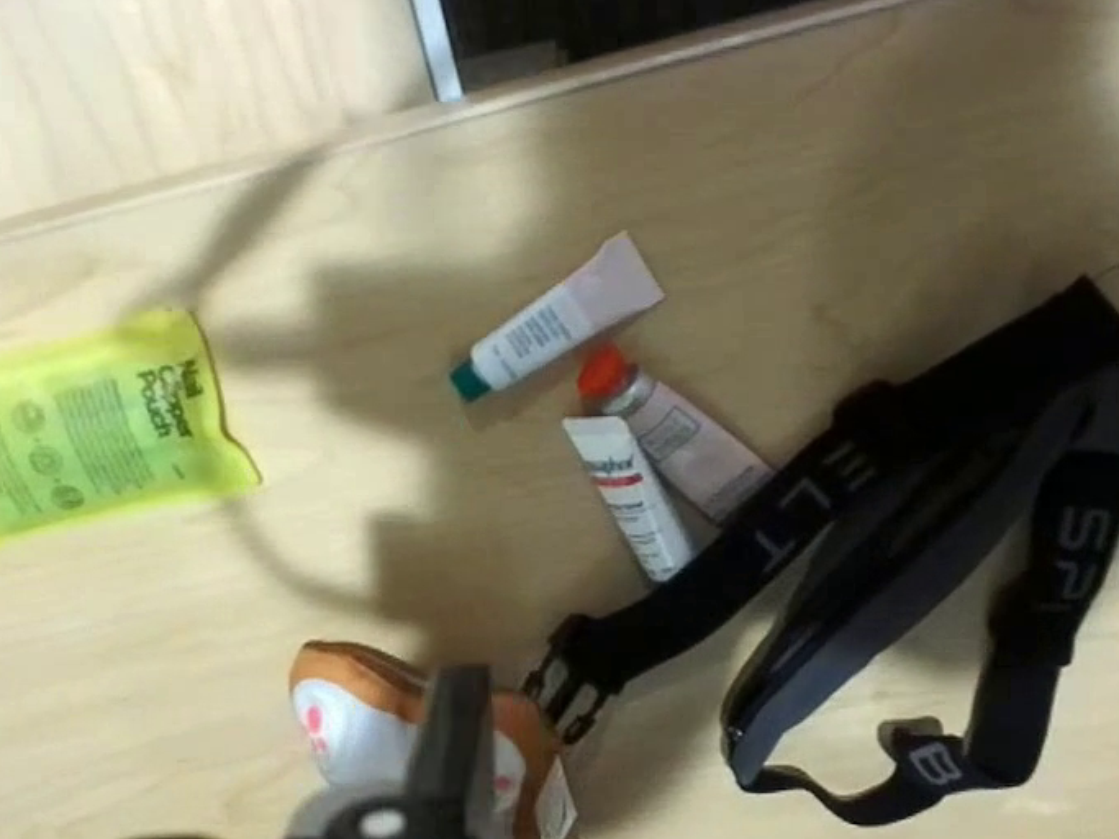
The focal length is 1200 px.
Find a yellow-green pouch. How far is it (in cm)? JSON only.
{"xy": [77, 433], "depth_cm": 37.6}
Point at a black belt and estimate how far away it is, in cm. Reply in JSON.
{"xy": [1003, 428], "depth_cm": 38.1}
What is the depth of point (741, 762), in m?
0.436
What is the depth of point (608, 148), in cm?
34.6
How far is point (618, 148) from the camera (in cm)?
34.6
